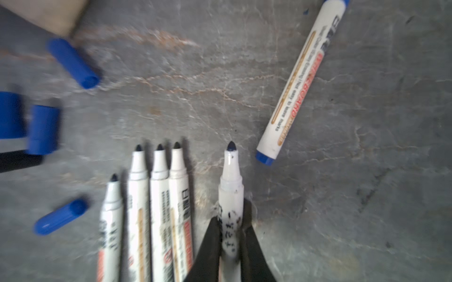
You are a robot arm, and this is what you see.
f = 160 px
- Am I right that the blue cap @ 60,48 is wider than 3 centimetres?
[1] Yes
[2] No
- 2
